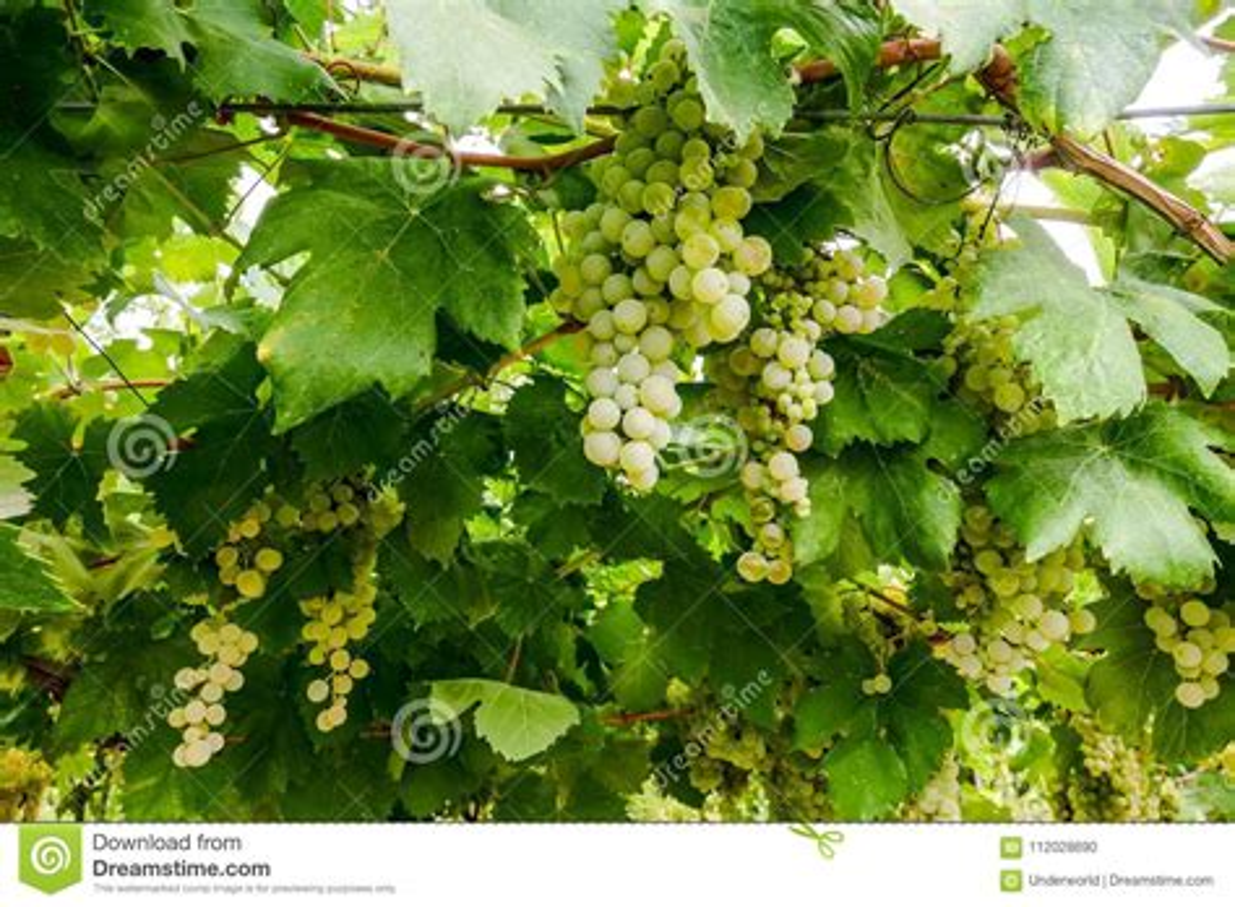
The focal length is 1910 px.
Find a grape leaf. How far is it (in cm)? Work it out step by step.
Position in the image: (381, 280)
Edges: (261, 345), (517, 209)
Span in pixels = sqrt((517 - 261)^2 + (345 - 209)^2) = 290 px
Real span ≈ 14.6 cm
Depth = focal length * real span / span in pixels = 1910 * 14.6 / 290 = 96.2 cm
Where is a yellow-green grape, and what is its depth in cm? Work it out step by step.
Position in the image: (657, 261)
Edges: (626, 480), (683, 48)
Span in pixels = sqrt((683 - 626)^2 + (480 - 48)^2) = 436 px
Real span ≈ 21.9 cm
Depth = focal length * real span / span in pixels = 1910 * 21.9 / 436 = 95.9 cm
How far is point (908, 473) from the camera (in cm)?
108.0
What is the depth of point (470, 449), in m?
1.18
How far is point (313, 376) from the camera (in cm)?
90.8
